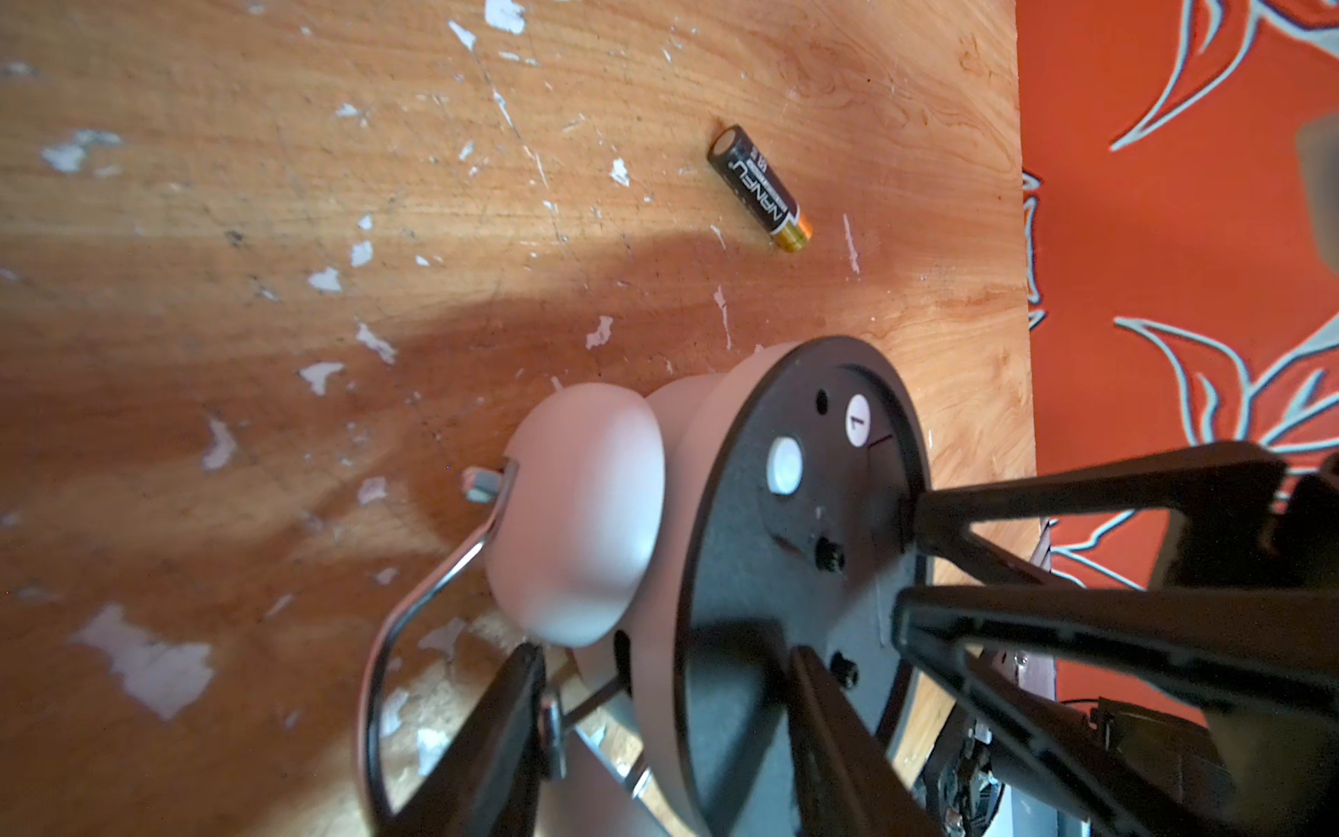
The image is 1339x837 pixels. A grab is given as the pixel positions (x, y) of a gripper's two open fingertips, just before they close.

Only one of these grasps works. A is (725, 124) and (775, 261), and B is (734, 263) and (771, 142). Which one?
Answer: B

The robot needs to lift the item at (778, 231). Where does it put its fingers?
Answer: [[727, 259], [776, 146]]

